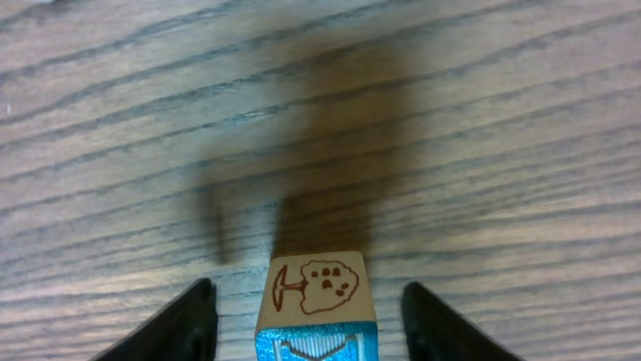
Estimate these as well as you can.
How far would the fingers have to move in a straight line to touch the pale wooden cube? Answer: 1.2 centimeters.
